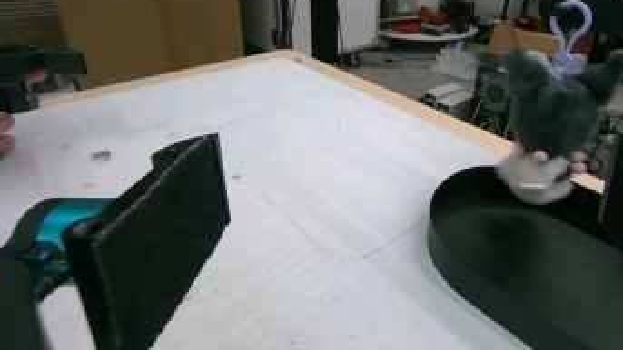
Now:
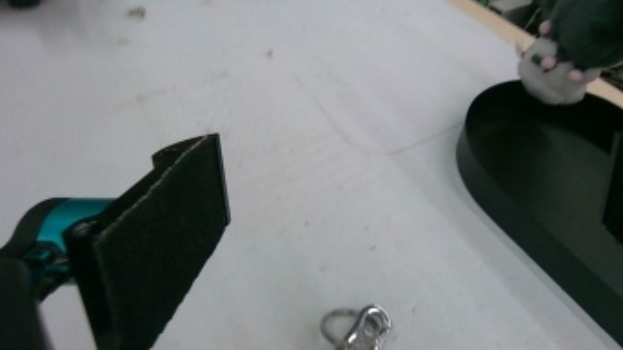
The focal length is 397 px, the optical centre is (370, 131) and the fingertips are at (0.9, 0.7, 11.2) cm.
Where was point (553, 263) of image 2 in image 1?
[542, 342]
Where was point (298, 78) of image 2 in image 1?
[267, 197]
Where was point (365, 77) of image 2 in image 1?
[331, 185]
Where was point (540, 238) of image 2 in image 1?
[524, 317]
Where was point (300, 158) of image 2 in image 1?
[277, 275]
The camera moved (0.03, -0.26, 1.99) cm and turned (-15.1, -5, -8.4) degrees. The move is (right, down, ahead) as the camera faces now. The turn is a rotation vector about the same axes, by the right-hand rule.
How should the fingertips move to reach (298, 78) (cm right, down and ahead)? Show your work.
In image 1: (267, 197)
Lens distortion: small
Corrected for the turn = (267, 197) rotated by (15.1, 5, 8.4) degrees = (303, 79)
Shift in x = 303 - 298 = 5 px, too small to triangulate
Estimated depth ≈ 35.7 cm
Right of the camera = (x - centre x) × depth / focal length = (298 - 370) × 35.7 / 397 = -6.5 cm
Down from the camera = (y - centre y) × depth / focal length = (78 - 131) × 35.7 / 397 = -4.8 cm
Offset = (right, down, depth) - fingertips = (-6.5, -4.8, 35.7) - (0.9, 0.7, 11.2) = (-7.4, -5.5, 24.5) cm
Between the fingers? no
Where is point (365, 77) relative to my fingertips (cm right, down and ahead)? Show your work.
In image 1: (331, 185)
Lens distortion: small
Corrected for the turn = (331, 185) rotated by (15.1, 5, 8.4) degrees = (366, 76)
Shift in x = 366 - 365 = 1 px, too small to triangulate
Estimated depth ≈ 36.8 cm
Right of the camera = (x - centre x) × depth / focal length = (365 - 370) × 36.8 / 397 = -0.5 cm
Down from the camera = (y - centre y) × depth / focal length = (77 - 131) × 36.8 / 397 = -5.0 cm
Offset = (right, down, depth) - fingertips = (-0.5, -5.0, 36.8) - (0.9, 0.7, 11.2) = (-1.4, -5.7, 25.6) cm
Between the fingers? no
